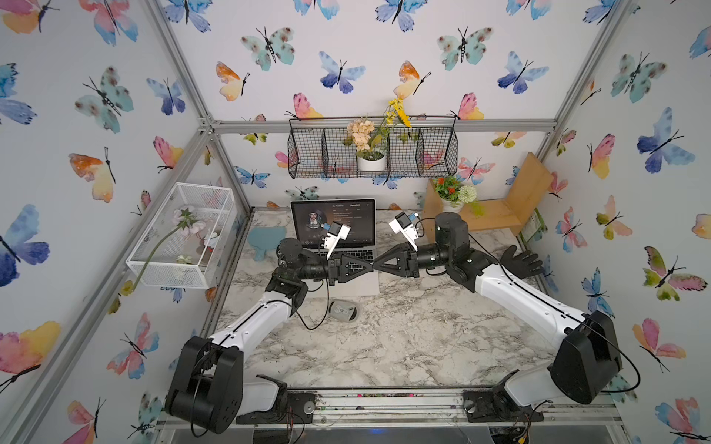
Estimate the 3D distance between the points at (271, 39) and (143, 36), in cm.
30.6
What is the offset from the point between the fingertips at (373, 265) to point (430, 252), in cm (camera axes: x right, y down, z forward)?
13.2, -3.5, -2.8
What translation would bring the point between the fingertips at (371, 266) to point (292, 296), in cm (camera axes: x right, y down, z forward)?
-17.3, 5.6, -8.0
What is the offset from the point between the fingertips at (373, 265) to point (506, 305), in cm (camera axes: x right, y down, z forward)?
25.1, 6.0, -14.0
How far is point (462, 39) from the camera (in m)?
0.788
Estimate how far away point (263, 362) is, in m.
0.837
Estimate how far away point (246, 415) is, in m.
0.739
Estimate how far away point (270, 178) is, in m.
1.147
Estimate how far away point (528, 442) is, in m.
0.707
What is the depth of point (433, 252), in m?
0.646
